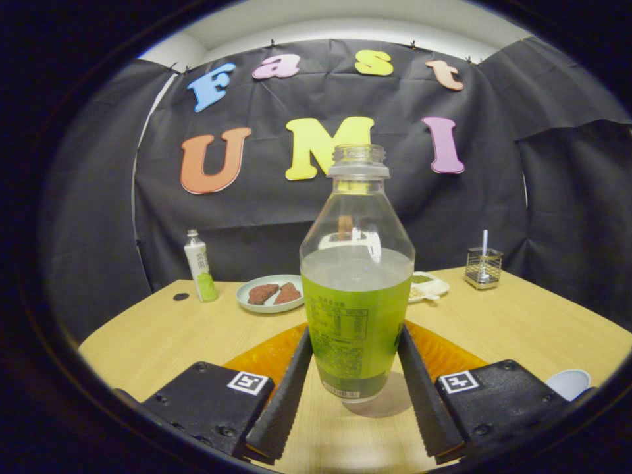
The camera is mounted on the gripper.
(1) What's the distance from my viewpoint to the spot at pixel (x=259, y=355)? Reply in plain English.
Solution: The z-distance from the camera to the spot at pixel (x=259, y=355) is 99 mm.
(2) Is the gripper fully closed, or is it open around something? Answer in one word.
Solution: Open
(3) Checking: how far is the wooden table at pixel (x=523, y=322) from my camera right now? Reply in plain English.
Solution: From the lens, the wooden table at pixel (x=523, y=322) is about 215 mm away.
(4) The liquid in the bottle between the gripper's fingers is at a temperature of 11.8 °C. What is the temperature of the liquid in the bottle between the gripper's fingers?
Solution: The liquid is at 11.8 °C.
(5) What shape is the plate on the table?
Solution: The plate is round.
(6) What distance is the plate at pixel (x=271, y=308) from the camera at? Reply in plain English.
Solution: Relative to the camera, the plate at pixel (x=271, y=308) sits at a depth of 424 mm.
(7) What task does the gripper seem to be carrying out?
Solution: It seems to be picking up or placing a bottle.
